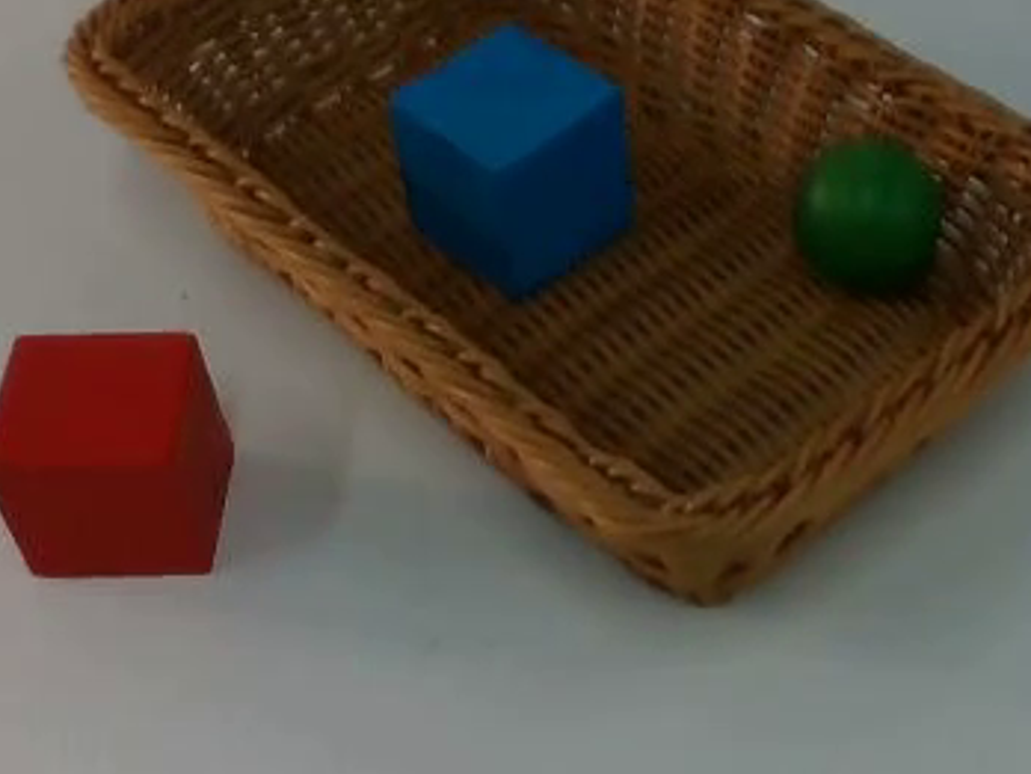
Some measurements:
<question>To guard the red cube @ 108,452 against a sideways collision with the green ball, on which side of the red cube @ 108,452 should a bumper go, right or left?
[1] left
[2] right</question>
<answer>[2]</answer>
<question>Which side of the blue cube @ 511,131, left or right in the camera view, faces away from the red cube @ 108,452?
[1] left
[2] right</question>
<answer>[2]</answer>
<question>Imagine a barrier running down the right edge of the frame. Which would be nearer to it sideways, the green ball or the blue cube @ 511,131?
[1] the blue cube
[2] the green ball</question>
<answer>[2]</answer>
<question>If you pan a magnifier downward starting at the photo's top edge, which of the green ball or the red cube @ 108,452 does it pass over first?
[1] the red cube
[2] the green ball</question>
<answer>[2]</answer>
